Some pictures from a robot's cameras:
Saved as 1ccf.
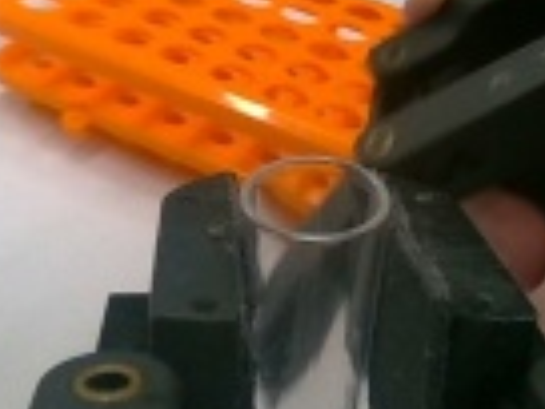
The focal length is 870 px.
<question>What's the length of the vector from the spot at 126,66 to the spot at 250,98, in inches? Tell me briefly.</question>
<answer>~2.0 inches</answer>
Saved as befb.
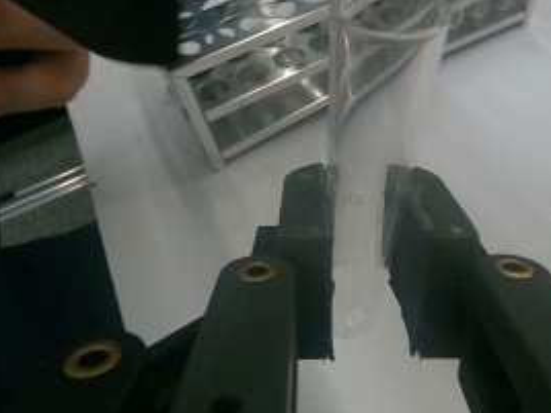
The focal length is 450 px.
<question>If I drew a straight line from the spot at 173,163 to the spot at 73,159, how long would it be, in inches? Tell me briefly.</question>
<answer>I get 46.0 inches.</answer>
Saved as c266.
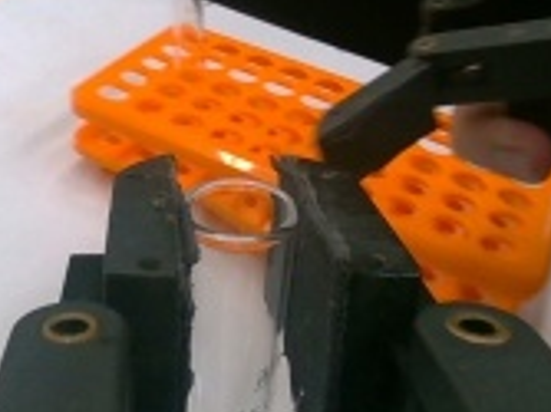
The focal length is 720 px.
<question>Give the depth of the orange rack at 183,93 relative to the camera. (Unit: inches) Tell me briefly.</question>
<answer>Roughly 15.4 inches from the viewpoint.</answer>
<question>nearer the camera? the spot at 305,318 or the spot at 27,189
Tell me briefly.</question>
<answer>That's the spot at 305,318.</answer>
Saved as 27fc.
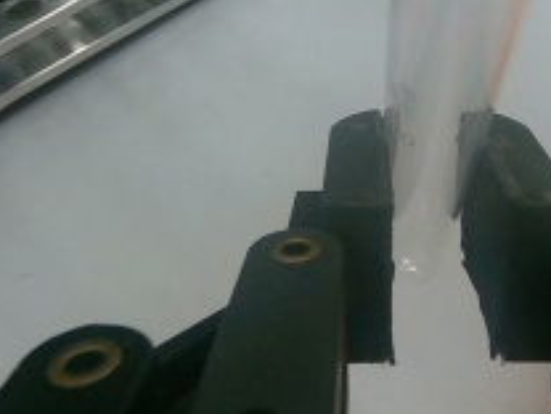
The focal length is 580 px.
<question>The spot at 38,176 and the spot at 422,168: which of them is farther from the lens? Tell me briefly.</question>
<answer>The spot at 38,176 lies farther out.</answer>
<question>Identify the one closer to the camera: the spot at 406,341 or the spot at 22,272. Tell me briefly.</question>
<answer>The spot at 406,341 is the nearer one.</answer>
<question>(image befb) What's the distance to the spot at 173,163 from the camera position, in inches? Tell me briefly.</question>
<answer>About 11.2 inches from the camera.</answer>
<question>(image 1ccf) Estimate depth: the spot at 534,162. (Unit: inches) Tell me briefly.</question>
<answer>Somewhere near 6.1 inches.</answer>
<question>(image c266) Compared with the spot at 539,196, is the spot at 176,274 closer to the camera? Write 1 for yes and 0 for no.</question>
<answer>1</answer>
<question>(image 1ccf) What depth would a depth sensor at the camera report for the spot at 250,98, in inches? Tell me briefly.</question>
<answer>The depth is 12.8 inches.</answer>
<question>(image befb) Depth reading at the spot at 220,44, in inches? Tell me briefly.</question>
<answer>Looks like 8.8 inches.</answer>
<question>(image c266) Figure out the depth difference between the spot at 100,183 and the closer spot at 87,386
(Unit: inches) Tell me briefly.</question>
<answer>Just about 12.8 inches.</answer>
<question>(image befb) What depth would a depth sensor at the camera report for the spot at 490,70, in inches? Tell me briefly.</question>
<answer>Approximately 10.9 inches.</answer>
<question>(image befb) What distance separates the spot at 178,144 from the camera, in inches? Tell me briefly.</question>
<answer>Depth: 11.6 inches.</answer>
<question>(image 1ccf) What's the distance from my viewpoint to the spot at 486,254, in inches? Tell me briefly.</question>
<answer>The spot at 486,254 sits about 3.6 inches away.</answer>
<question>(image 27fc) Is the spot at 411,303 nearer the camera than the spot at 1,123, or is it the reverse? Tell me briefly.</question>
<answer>The spot at 411,303 is nearer the lens.</answer>
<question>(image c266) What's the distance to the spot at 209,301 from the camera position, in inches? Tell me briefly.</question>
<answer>Roughly 3.7 inches from the viewpoint.</answer>
